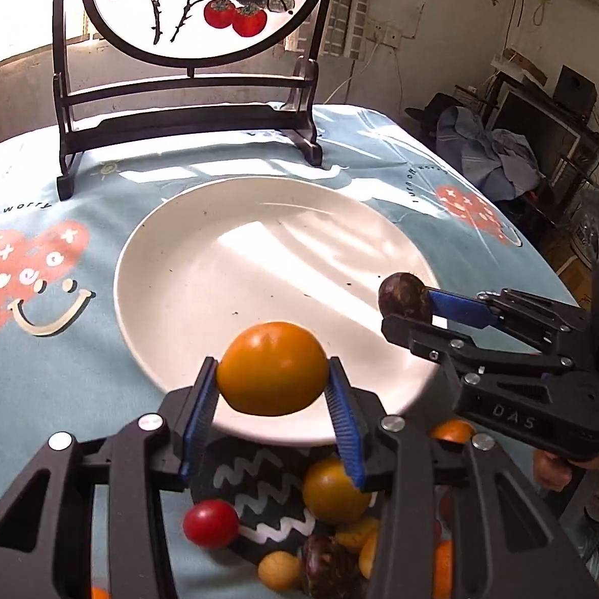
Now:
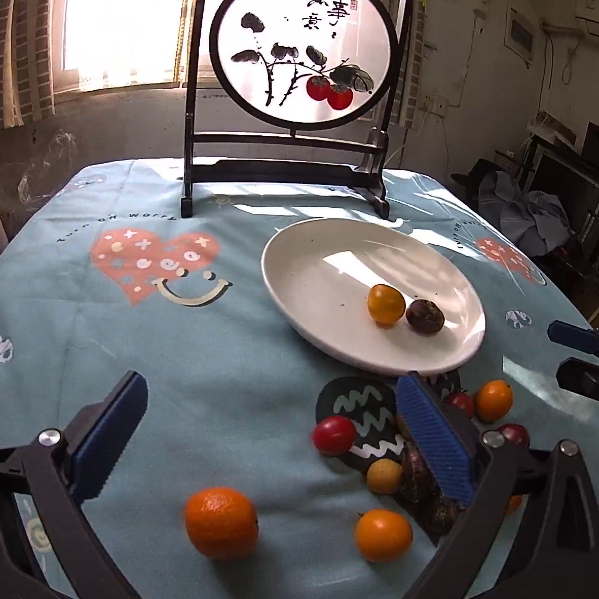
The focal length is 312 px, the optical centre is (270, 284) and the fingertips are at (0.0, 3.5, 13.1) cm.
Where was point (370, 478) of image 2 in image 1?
[263, 573]
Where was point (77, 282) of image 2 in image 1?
out of view
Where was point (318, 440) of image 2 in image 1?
[192, 532]
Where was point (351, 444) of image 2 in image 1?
[239, 530]
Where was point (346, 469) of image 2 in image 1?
[235, 558]
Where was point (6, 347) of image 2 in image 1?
out of view
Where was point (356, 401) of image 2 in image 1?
[244, 471]
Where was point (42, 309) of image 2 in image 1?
out of view
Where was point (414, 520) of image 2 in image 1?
out of view
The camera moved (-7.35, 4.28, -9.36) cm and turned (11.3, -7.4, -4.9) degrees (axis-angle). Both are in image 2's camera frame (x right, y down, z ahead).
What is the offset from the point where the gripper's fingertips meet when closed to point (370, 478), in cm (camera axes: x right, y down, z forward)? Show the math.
Match in image 1: (263, 573)
Lens distortion: too large to triangulate
Estimated depth ≈ 17.3 cm
Right of the camera ≈ 6.7 cm
Down from the camera ≈ 13.0 cm
Offset = (right, down, depth) - fingertips = (6.7, 13.0, 17.3) - (0.0, 3.5, 13.1) = (6.7, 9.5, 4.2) cm
Between the fingers? no
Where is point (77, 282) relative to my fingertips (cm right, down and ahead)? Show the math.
Match in image 1: out of view, so can't triangulate
Estimated depth ≈ 28.2 cm
Right of the camera ≈ -20.2 cm
Down from the camera ≈ -0.3 cm
Offset = (right, down, depth) - fingertips = (-20.2, -0.3, 28.2) - (0.0, 3.5, 13.1) = (-20.2, -3.8, 15.1) cm
Between the fingers? no
